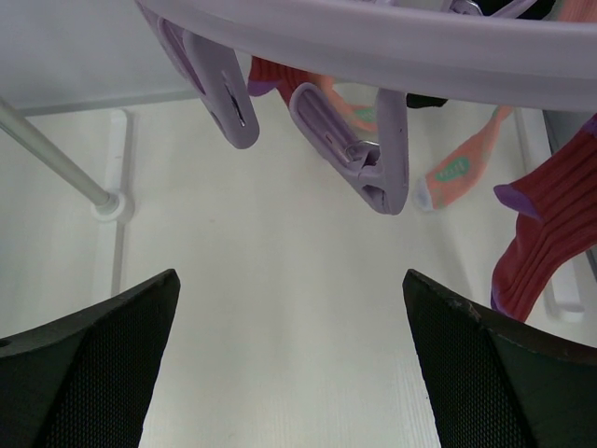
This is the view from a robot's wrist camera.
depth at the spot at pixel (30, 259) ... 0.558 m
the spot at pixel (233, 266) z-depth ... 0.527 m
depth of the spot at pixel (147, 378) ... 0.120 m
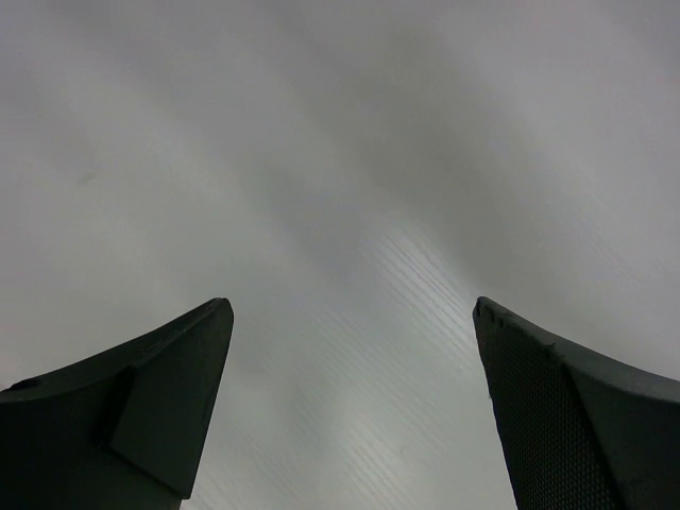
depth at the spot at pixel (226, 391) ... 0.275 m
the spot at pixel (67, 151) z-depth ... 0.294 m
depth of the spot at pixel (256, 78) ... 0.312 m
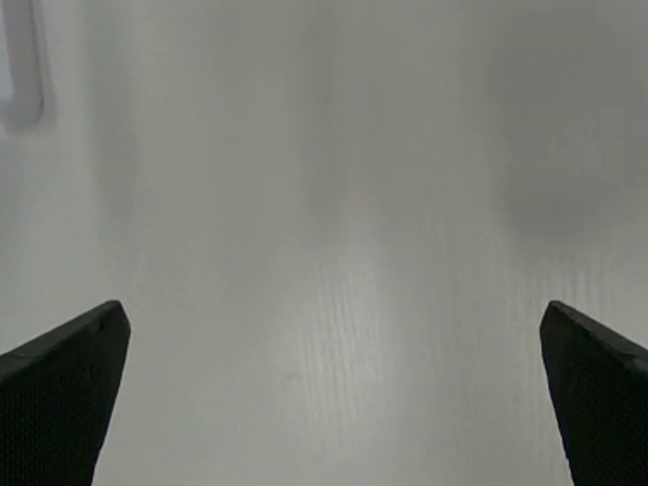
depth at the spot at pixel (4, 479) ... 0.098 m
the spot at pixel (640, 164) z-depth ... 0.246 m
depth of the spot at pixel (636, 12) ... 0.239 m
